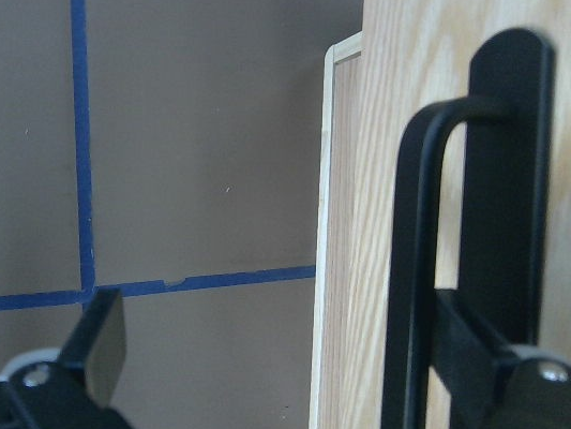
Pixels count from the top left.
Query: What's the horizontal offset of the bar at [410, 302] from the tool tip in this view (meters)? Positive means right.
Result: 0.036
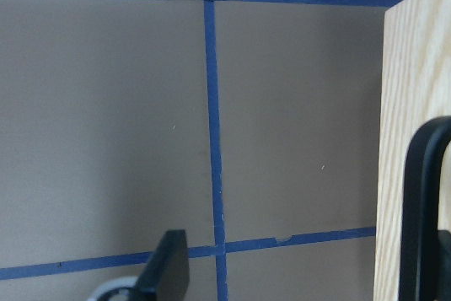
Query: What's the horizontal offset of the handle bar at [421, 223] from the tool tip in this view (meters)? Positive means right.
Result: 0.039
